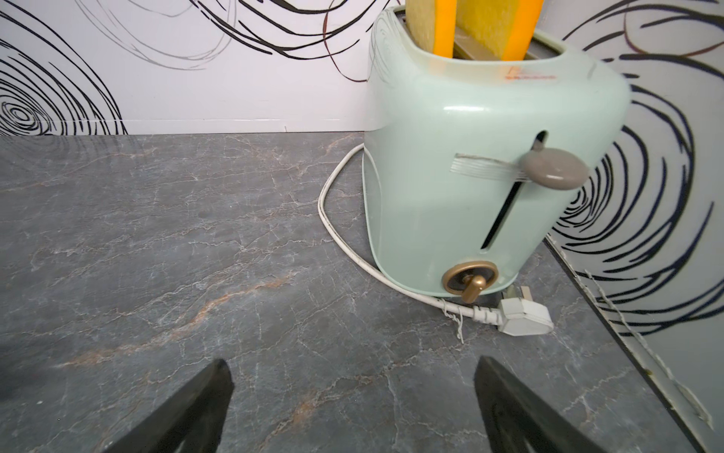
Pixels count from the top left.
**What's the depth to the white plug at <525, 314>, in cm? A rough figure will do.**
The white plug at <525, 314> sits about 19 centimeters away.

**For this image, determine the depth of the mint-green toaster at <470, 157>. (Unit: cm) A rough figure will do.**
It's roughly 13 centimeters from the lens.

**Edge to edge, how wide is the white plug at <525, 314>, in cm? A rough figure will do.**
3 centimeters wide.

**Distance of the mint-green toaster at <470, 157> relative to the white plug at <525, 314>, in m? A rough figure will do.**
Straight line: 0.13 meters.

